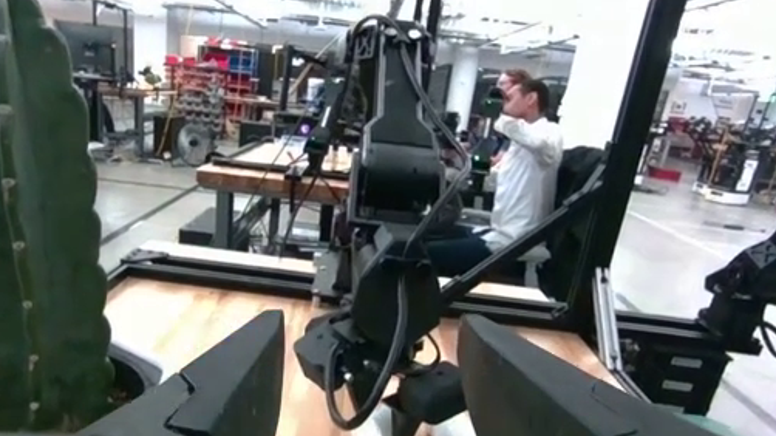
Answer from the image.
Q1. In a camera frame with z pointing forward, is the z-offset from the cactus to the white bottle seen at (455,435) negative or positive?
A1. Positive

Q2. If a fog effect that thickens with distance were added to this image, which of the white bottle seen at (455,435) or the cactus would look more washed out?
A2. The white bottle

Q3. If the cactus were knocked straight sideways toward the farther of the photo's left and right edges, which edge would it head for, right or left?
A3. Right

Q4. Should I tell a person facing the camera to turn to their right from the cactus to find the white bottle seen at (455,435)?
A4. No

